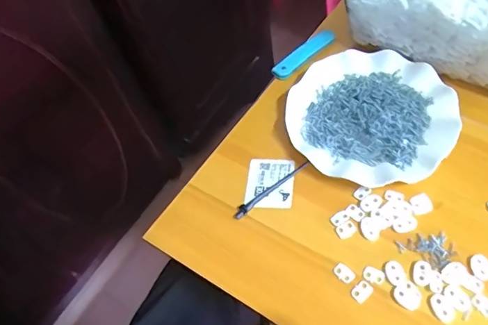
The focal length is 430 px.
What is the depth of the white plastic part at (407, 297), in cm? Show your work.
Opposite edges: (395, 285), (418, 307)
Real span ~ 2.9 cm
Apparent span = sqrt((418 - 395)**2 + (307 - 285)**2) = 32 px
Distance from the camera = focal length * real span / apparent span = 430 * 2.9 / 32 = 39.0 cm
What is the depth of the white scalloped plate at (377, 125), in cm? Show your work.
Opposite edges: (284, 118), (460, 118)
Real span ~ 19.9 cm
Apparent span = 460 - 284 = 176 px
Distance from the camera = focal length * real span / apparent span = 430 * 19.9 / 176 = 48.6 cm
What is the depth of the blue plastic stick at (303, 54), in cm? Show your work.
Opposite edges: (275, 76), (331, 31)
Real span ~ 9.4 cm
Apparent span = sqrt((331 - 275)**2 + (76 - 31)**2) = 72 px
Distance from the camera = focal length * real span / apparent span = 430 * 9.4 / 72 = 56.1 cm
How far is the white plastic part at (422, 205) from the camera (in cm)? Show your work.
Opposite edges: (412, 210), (432, 202)
Real span ~ 2.1 cm
Apparent span = sqrt((432 - 412)**2 + (210 - 202)**2) = 22 px
Distance from the camera = focal length * real span / apparent span = 430 * 2.1 / 22 = 41.0 cm
